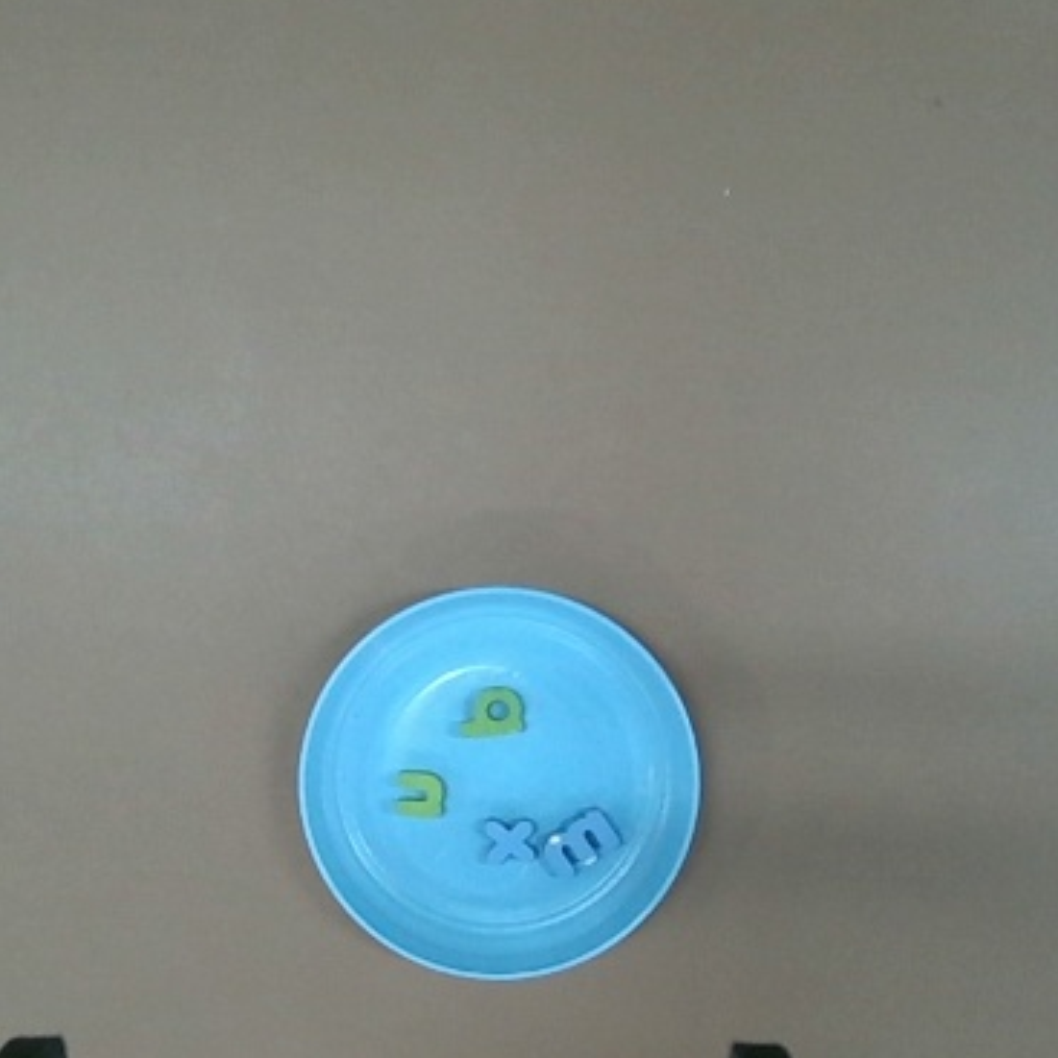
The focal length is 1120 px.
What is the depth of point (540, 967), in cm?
57.1
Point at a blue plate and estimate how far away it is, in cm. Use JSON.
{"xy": [500, 771], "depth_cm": 57.9}
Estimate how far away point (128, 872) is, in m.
0.593
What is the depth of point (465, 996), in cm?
59.9
